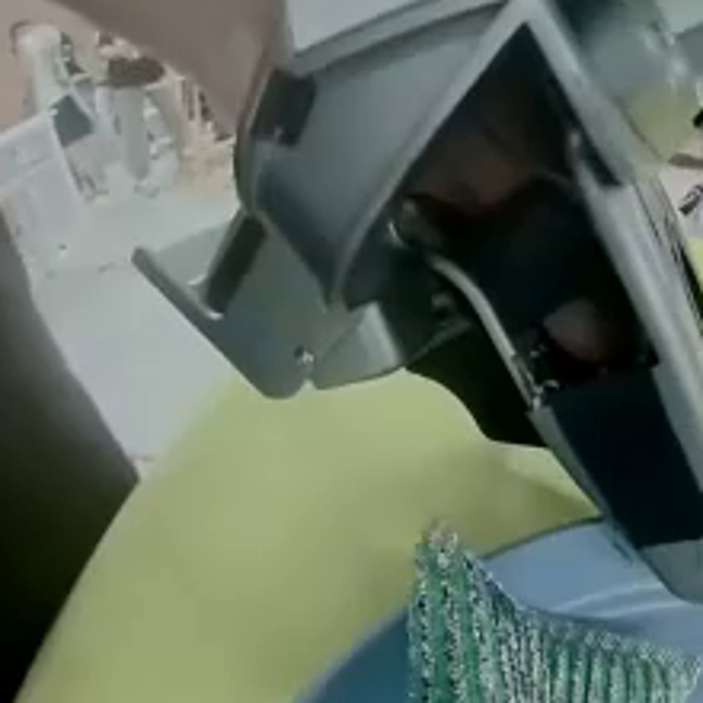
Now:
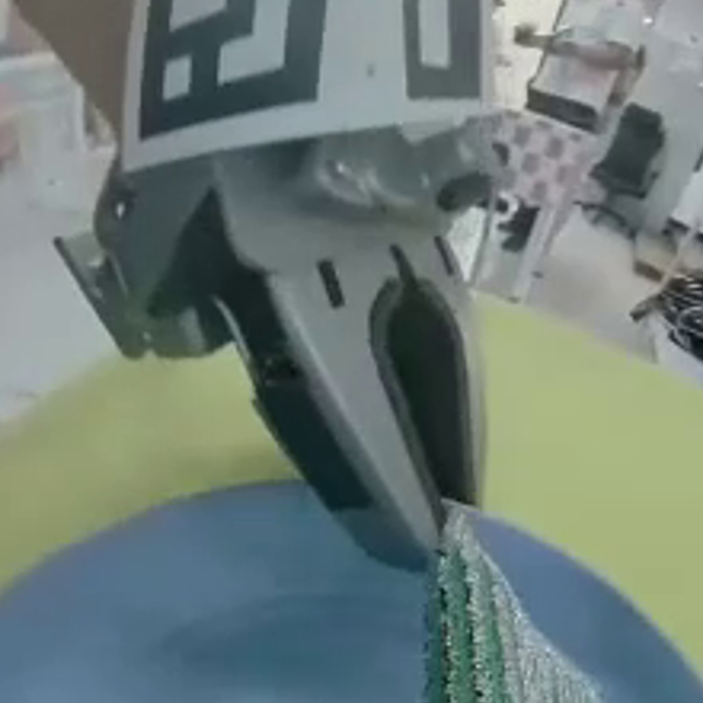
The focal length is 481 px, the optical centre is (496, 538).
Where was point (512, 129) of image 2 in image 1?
hidden
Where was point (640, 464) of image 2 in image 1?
out of view
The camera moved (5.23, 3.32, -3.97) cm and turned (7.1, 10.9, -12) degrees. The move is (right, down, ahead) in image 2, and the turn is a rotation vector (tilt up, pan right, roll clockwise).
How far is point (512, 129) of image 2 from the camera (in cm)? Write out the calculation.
In image 1: hidden, so can't triangulate
Depth by eye ~ 157.2 cm
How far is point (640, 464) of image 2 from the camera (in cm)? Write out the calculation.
In image 1: out of view, so can't triangulate
Depth by eye ~ 30.8 cm
